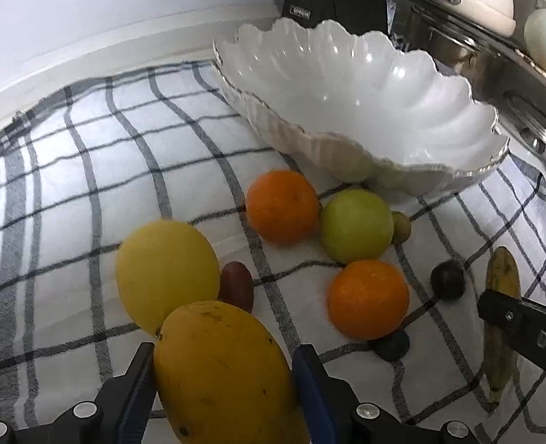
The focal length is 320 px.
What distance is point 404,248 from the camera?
22.3 centimetres

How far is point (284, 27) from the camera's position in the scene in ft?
1.088

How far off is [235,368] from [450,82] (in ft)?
1.264

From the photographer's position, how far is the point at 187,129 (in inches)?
11.19

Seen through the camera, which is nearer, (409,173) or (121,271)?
(121,271)

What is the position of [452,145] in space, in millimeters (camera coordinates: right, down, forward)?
(191, -86, 292)

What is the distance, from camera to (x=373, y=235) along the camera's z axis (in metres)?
0.185

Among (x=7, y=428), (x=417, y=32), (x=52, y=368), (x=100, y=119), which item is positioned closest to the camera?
(x=7, y=428)

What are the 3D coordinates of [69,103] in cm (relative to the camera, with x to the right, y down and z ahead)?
(-23.9, -15.7, 31.2)

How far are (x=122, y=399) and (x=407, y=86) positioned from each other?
1.339 ft

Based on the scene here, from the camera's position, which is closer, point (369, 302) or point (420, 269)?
point (369, 302)

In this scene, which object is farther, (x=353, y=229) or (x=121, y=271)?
(x=353, y=229)

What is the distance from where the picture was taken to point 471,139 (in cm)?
27.4

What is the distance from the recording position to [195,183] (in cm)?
24.0

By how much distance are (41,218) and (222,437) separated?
0.741 feet

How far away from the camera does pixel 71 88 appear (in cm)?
30.9

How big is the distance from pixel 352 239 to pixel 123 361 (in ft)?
0.495

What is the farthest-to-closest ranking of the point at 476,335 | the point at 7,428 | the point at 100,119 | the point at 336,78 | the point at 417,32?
1. the point at 417,32
2. the point at 336,78
3. the point at 100,119
4. the point at 476,335
5. the point at 7,428

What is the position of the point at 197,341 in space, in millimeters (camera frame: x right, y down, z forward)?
(-23, 37, 91)

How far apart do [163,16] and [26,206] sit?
1.071ft

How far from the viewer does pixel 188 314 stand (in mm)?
99

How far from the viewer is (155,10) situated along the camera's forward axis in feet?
1.154

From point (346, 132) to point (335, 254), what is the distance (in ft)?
0.490
